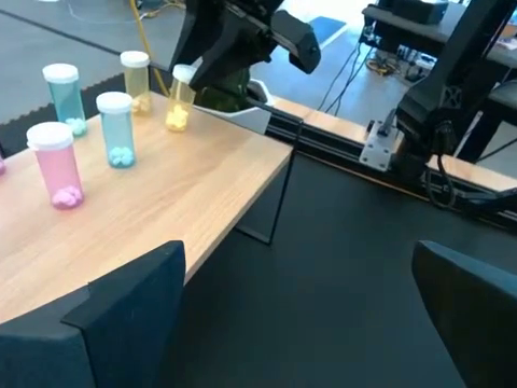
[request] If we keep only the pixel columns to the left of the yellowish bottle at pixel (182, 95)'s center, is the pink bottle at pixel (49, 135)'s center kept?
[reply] yes
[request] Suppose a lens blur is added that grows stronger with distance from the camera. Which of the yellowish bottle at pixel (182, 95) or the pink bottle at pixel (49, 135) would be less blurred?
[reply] the pink bottle
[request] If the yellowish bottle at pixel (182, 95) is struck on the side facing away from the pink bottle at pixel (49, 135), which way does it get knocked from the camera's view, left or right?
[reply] left
